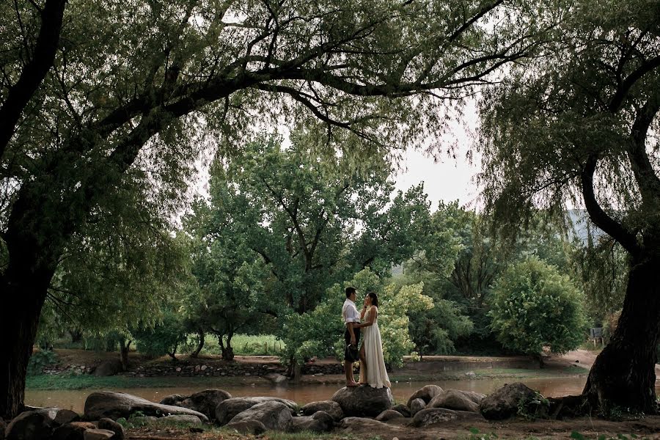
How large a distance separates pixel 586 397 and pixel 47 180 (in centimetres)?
920

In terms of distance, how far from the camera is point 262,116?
12.5 meters

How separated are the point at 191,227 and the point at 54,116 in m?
13.3

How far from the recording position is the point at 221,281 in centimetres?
2361

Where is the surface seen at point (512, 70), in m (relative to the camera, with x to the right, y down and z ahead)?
(3.33, -2.74, 10.75)

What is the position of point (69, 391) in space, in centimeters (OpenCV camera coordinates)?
(-994, 656, 2244)

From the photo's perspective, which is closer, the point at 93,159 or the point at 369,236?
the point at 93,159

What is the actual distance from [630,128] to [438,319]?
2253 centimetres

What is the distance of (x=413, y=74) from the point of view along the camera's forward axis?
10.1 meters

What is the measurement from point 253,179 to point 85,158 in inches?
632

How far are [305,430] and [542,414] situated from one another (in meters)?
3.79

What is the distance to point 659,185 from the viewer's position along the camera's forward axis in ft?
32.6

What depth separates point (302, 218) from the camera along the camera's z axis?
25484 millimetres

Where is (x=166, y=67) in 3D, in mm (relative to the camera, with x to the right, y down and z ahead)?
(-2574, -2390, 9242)

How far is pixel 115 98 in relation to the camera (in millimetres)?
10336

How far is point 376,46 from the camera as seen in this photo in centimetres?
945

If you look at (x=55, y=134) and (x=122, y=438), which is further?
(x=55, y=134)

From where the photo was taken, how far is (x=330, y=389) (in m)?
22.3

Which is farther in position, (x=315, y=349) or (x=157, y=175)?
(x=315, y=349)

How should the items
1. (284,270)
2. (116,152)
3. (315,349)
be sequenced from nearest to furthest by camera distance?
1. (116,152)
2. (315,349)
3. (284,270)

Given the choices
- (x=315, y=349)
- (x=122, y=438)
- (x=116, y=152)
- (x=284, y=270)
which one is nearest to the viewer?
(x=122, y=438)

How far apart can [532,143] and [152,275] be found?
22.8 ft

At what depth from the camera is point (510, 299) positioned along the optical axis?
3030cm
